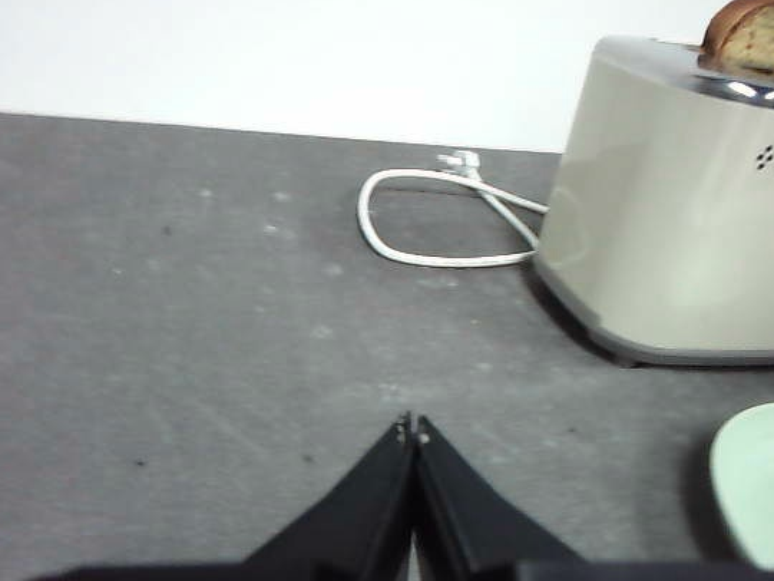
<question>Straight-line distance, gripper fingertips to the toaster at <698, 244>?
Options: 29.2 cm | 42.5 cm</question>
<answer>29.2 cm</answer>
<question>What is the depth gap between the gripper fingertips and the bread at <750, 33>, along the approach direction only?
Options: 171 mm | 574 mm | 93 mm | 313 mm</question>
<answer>313 mm</answer>
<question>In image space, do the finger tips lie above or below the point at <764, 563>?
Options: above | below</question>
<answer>above</answer>
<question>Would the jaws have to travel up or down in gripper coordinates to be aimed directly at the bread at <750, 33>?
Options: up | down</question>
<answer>up</answer>
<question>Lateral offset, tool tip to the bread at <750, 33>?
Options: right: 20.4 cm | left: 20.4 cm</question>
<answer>right: 20.4 cm</answer>
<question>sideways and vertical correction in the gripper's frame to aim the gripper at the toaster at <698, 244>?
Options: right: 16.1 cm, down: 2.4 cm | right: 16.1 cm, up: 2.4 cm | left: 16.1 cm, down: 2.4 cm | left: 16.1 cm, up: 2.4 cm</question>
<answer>right: 16.1 cm, down: 2.4 cm</answer>
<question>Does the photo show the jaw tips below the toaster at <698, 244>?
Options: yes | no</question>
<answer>yes</answer>
